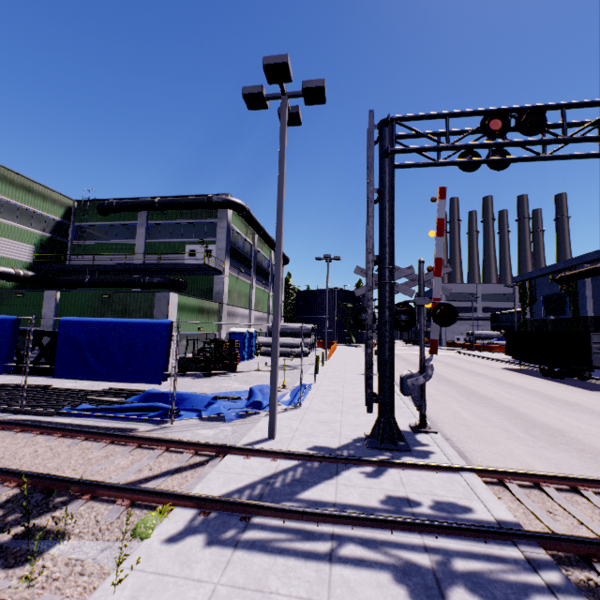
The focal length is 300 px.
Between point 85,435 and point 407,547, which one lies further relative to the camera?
point 85,435

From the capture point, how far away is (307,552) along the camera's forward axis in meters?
3.91

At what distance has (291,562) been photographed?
3.74m

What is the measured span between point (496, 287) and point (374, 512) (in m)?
80.4

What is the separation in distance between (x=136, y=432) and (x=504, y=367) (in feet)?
109

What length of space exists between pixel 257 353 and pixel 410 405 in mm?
22822

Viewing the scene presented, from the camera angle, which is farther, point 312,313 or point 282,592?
point 312,313

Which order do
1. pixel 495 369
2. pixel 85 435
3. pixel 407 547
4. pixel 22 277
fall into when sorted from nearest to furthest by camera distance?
pixel 407 547, pixel 85 435, pixel 22 277, pixel 495 369

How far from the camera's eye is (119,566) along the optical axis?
359cm

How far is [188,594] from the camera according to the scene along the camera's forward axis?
128 inches

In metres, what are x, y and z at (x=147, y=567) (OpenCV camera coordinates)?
(-1.82, 3.20, 3.59)

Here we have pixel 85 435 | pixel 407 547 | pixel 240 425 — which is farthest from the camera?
pixel 240 425

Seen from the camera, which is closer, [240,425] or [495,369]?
[240,425]

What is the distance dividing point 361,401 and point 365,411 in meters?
1.45

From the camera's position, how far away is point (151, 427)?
29.1 ft

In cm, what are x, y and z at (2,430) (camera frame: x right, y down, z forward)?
(-776, 341, 782)

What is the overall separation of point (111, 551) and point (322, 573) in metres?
2.84

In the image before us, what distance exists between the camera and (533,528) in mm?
4777

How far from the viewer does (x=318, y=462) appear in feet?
21.5

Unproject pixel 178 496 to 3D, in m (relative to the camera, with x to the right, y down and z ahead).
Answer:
(-1.98, 3.21, 4.90)

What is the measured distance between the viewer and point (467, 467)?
6.27 m

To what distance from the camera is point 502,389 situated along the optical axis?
57.6 ft

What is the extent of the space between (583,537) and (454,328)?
246 feet
